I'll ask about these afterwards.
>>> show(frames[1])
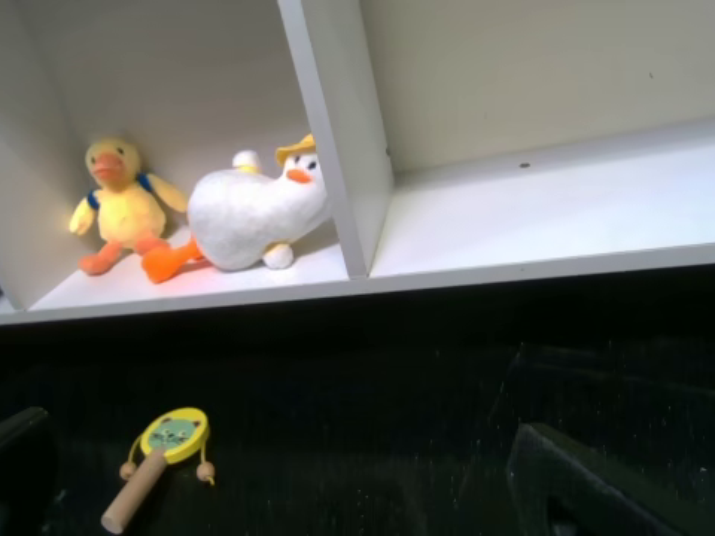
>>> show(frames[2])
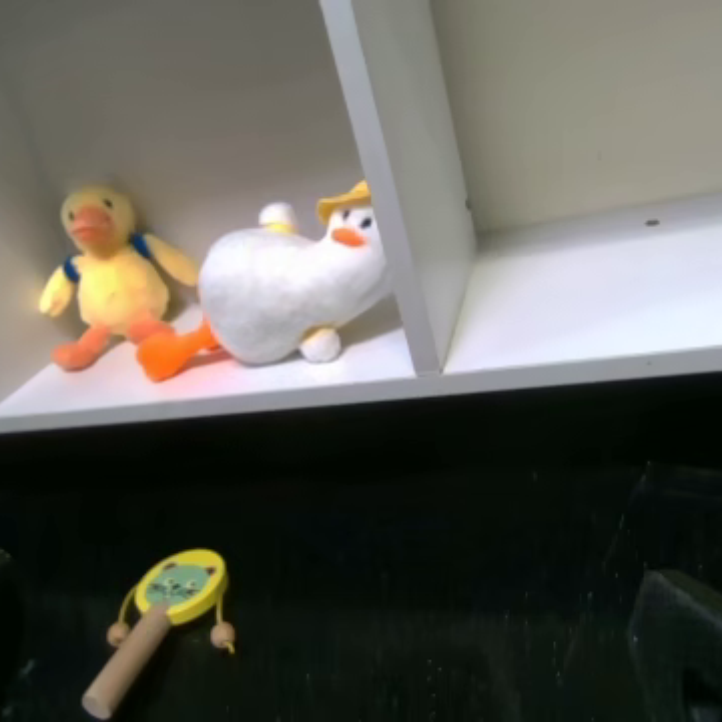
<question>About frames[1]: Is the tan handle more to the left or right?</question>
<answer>left</answer>
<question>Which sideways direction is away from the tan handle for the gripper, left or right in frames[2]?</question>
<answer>right</answer>
